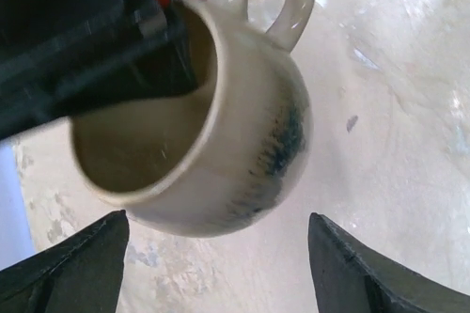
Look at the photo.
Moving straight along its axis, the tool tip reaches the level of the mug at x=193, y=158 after 0.012 metres.
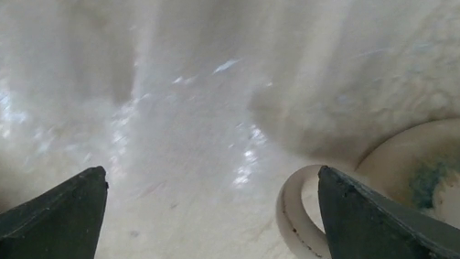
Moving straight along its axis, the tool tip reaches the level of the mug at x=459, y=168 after 0.011 metres.
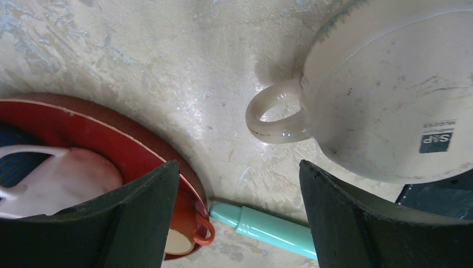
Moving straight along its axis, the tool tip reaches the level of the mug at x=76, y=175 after 0.052 metres.
